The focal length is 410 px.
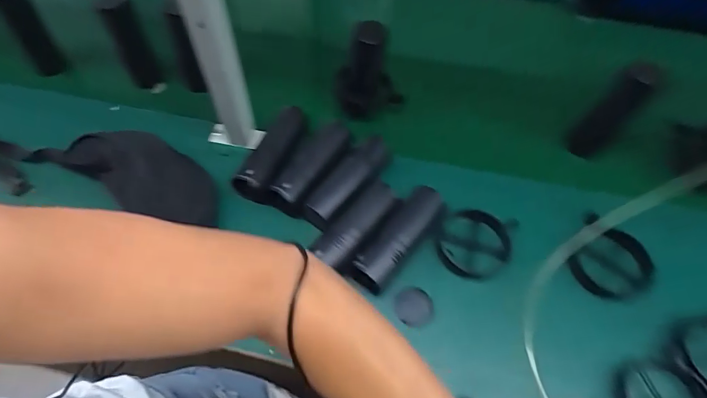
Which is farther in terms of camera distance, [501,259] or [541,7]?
[541,7]

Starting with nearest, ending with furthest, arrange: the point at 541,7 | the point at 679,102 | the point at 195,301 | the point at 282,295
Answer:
the point at 195,301 → the point at 282,295 → the point at 679,102 → the point at 541,7

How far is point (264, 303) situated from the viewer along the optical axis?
0.860 ft

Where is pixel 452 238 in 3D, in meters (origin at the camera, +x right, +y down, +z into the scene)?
(0.143, 0.056, 0.616)

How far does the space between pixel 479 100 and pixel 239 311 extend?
797mm

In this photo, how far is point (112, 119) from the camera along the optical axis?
28.99 inches

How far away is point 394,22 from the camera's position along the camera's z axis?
1.098 m

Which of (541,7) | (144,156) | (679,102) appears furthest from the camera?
(541,7)

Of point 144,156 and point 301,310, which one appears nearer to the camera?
point 301,310

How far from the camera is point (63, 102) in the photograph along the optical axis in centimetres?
73.6

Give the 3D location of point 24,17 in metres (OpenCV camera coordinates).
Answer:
(-0.601, -0.330, 0.693)

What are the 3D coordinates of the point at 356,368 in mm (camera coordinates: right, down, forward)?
(1, 112, 279)

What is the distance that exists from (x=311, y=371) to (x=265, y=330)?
43 millimetres

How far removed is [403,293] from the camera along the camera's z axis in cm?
57.6

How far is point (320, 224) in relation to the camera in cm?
57.2

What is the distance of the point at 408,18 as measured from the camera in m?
1.073

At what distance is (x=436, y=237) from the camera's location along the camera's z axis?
0.617m

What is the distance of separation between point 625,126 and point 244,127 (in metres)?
0.638

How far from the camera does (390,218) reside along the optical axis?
576 millimetres

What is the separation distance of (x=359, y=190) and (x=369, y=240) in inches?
3.06

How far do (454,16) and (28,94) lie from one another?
3.206ft

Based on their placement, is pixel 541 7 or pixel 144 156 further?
pixel 541 7

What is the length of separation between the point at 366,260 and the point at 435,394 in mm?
254
